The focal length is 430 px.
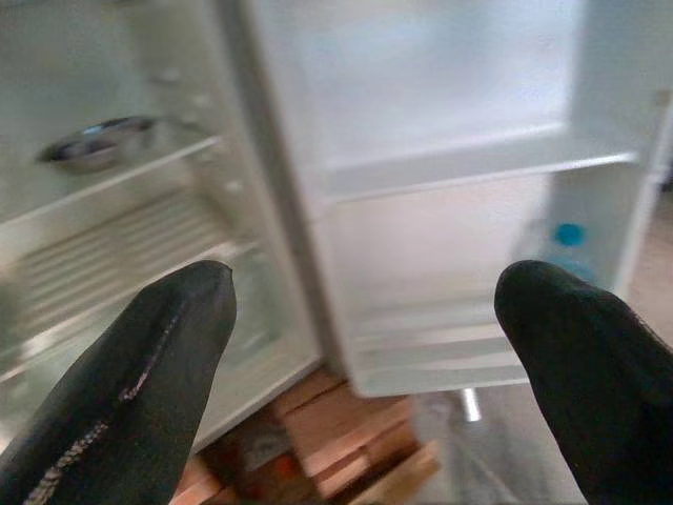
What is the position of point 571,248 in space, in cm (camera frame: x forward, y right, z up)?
(51.8, 28.3, 0.3)

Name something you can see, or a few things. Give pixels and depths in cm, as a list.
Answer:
- bottle [564,246]: 52.6 cm

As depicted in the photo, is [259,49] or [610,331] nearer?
[610,331]

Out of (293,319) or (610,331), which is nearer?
(610,331)

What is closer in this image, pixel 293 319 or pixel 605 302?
pixel 605 302

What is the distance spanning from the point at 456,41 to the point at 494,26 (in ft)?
0.12

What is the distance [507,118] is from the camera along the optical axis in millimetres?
448

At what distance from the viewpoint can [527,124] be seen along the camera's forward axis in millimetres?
450

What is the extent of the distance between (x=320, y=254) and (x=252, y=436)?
0.61m

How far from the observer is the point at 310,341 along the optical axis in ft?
2.42

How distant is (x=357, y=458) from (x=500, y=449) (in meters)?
0.30

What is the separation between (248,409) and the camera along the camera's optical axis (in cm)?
71.8

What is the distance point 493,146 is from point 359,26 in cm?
18.4

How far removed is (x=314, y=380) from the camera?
2.587ft

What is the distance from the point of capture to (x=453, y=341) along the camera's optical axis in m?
0.57

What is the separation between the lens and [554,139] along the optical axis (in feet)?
1.45

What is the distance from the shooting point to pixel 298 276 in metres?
0.59

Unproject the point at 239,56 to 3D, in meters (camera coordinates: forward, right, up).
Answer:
(0.439, -0.102, 0.201)
